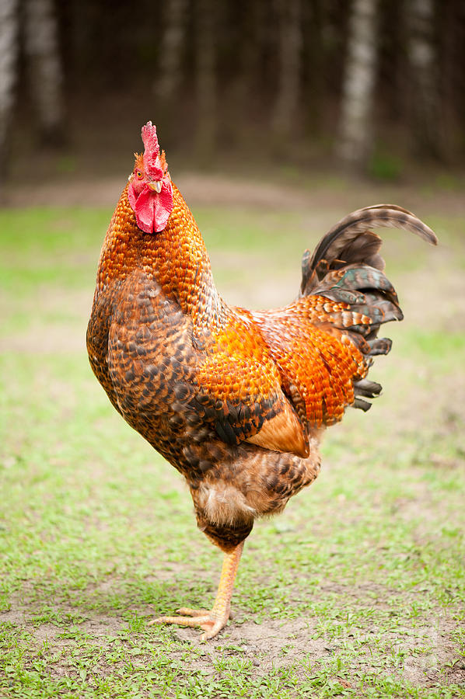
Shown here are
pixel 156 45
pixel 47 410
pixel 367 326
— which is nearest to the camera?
pixel 367 326

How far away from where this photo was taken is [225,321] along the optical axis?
3.47 meters

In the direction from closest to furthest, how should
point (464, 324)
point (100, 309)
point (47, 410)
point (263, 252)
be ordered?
point (100, 309) < point (47, 410) < point (464, 324) < point (263, 252)

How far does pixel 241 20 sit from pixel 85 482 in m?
22.5

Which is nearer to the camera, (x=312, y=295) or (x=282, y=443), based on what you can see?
(x=282, y=443)

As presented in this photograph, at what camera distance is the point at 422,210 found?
1355 centimetres

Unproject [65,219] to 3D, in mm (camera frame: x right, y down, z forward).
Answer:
(-3208, -2505, 12938)

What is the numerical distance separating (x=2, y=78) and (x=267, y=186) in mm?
6077

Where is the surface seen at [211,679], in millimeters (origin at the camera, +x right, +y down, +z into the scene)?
(-104, 1605, 3271)

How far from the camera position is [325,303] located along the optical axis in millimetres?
4238

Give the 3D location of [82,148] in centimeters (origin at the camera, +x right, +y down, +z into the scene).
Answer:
(-405, -541, 1811)

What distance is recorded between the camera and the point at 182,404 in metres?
3.16

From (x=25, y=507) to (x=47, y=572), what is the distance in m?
0.89

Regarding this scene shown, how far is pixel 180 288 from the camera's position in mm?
3223

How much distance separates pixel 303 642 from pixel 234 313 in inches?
71.0

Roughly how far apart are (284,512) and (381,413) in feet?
6.50

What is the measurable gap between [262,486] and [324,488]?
2073mm

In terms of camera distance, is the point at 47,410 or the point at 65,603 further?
the point at 47,410

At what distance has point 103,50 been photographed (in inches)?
953

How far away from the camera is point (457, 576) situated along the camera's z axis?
13.7ft

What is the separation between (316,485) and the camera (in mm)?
5453

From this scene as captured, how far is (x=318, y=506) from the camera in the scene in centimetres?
516

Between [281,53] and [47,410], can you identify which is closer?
[47,410]
